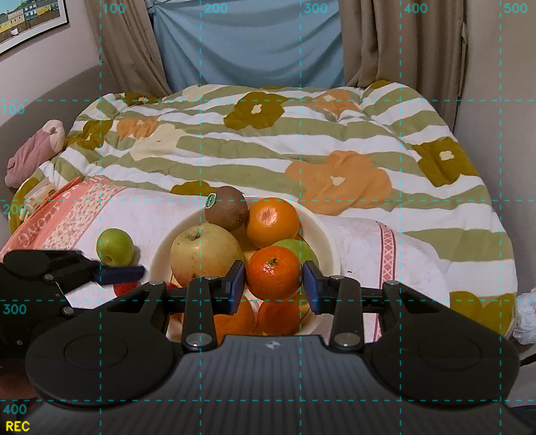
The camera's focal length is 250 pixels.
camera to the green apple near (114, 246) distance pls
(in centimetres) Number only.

26.8

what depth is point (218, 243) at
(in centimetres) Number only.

22.6

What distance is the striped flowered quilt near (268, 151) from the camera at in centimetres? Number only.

75.4

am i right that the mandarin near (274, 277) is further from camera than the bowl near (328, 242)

nope

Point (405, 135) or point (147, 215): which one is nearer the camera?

point (147, 215)

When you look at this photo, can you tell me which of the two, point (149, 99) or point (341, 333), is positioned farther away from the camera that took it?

point (149, 99)

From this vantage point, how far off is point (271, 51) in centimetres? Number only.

120.9

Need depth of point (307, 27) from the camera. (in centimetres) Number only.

106.1

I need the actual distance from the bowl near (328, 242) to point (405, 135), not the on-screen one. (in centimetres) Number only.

73.9

